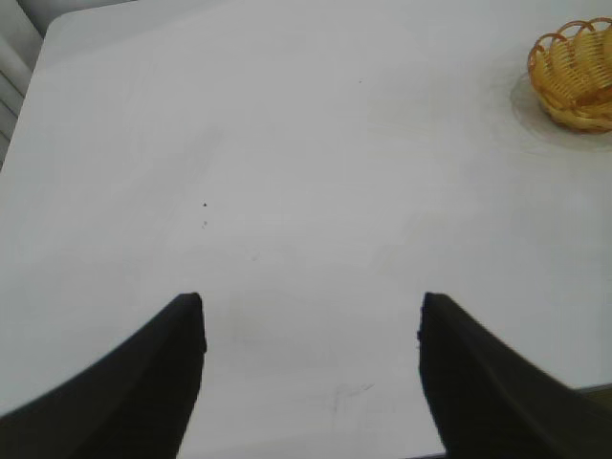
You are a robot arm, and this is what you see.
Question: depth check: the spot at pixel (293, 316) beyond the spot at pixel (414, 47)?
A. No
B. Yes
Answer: A

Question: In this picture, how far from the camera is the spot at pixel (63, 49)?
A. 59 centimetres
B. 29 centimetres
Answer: A

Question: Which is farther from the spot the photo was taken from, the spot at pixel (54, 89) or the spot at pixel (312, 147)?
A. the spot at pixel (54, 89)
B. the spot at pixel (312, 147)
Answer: A

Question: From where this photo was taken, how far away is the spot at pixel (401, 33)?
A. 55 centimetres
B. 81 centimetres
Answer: A

